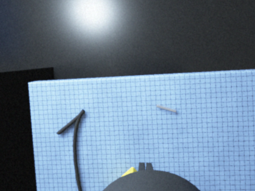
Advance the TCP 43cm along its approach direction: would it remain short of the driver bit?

No.

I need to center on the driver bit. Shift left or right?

Right.

